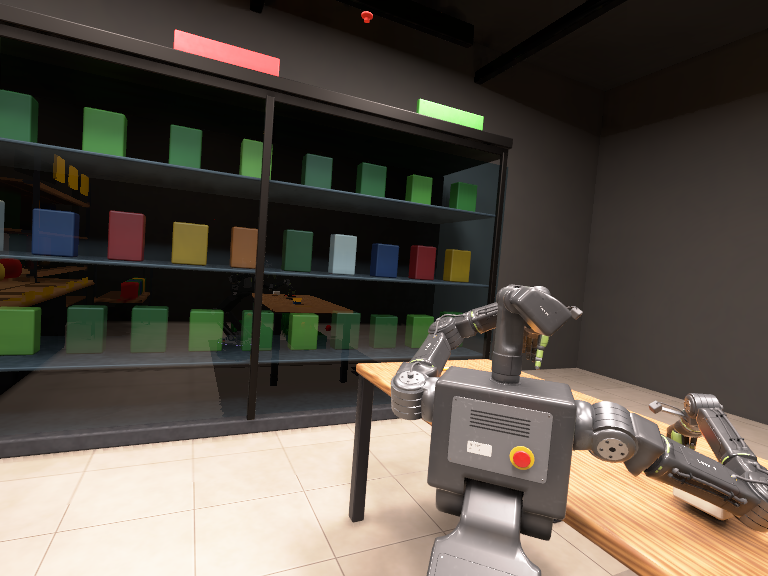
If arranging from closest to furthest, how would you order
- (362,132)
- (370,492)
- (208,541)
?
(208,541) → (370,492) → (362,132)

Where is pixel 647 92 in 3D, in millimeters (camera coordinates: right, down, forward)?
(3699, -2744, 5772)

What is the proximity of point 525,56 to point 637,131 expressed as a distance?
7.945 ft

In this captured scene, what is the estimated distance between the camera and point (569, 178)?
6203 millimetres

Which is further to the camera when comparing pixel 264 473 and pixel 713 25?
pixel 713 25

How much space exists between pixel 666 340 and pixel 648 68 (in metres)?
3.692

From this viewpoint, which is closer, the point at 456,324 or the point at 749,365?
the point at 456,324

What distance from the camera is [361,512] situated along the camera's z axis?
2214 mm

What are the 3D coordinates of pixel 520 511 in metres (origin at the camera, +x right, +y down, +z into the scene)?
(0.278, 0.456, 0.838)

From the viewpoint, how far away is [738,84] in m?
4.802

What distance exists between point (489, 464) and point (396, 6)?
4693 millimetres

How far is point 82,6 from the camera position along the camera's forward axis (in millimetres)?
3579

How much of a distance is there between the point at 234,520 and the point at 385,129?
302.0 cm

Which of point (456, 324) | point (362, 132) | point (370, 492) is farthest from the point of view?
point (362, 132)

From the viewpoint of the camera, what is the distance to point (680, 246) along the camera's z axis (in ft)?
17.350

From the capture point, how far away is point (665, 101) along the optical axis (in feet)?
18.188

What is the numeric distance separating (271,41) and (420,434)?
4138 millimetres

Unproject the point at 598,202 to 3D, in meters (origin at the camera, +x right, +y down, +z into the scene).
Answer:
(3.332, -1.328, 6.387)

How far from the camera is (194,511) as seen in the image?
7.208 feet

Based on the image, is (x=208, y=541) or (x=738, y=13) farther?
(x=738, y=13)

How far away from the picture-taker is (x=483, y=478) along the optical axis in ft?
2.809

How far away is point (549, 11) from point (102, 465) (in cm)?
588.3

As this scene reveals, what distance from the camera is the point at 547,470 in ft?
2.669
